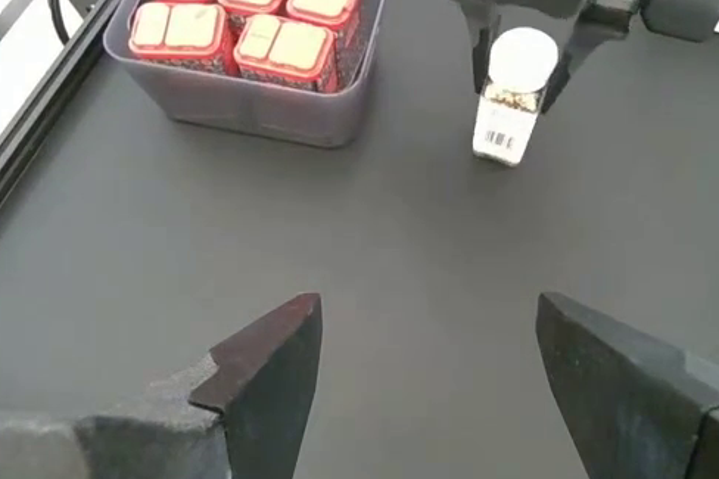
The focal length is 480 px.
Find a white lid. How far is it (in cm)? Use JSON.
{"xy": [523, 53], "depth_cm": 31.4}
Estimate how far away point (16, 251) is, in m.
0.372
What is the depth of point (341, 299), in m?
0.364
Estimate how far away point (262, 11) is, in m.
0.357
